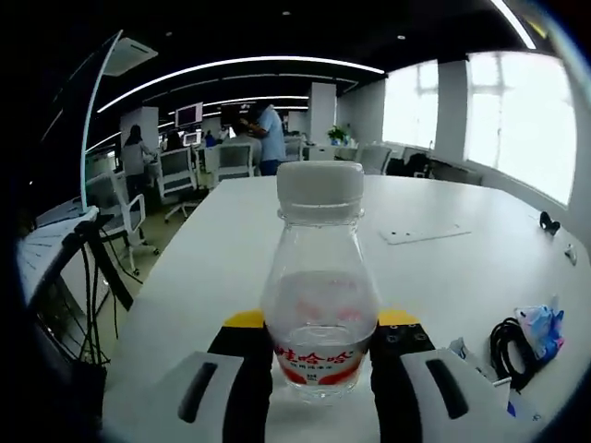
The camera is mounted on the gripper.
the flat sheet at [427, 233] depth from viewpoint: 1.3 feet.
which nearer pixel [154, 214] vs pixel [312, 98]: Pixel [154, 214].
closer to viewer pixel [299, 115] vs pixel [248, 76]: Pixel [248, 76].
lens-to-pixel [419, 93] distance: 8.5 feet.
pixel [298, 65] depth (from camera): 11.6 feet.
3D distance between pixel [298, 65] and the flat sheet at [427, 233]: 16.6 feet.
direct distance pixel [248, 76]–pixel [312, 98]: 6.3 feet.
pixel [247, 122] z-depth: 6.5 feet.
